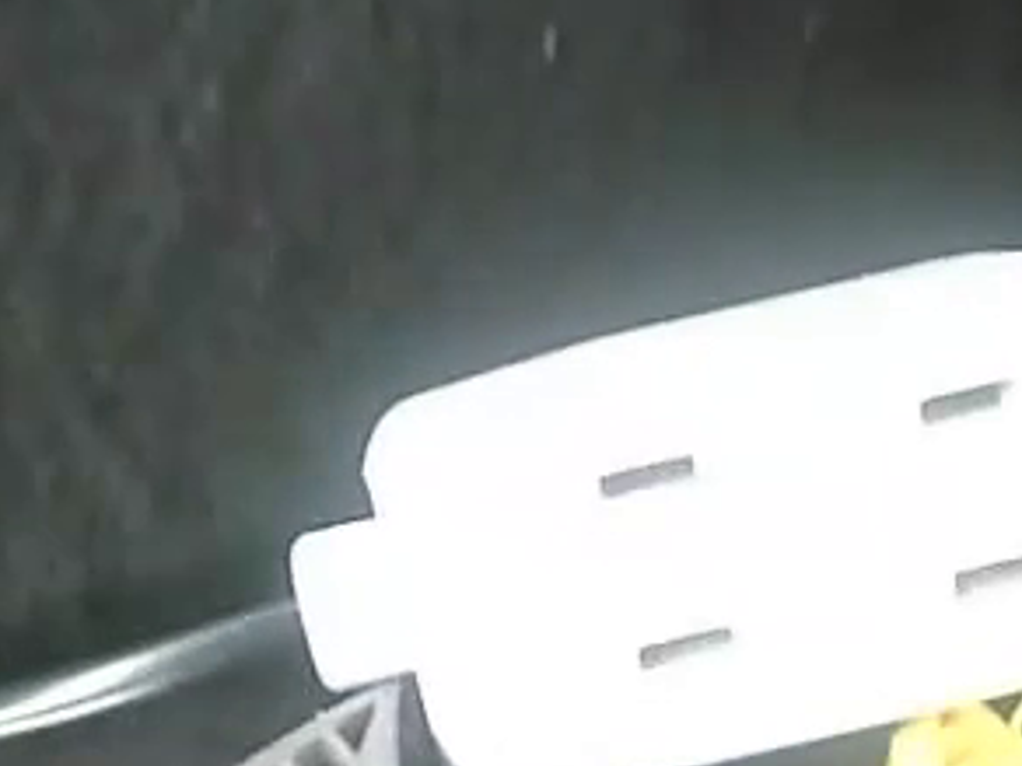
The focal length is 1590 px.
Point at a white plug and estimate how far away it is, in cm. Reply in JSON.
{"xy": [799, 515], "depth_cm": 11.5}
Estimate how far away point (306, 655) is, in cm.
13.1
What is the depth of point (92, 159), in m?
0.125
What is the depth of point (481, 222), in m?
0.128
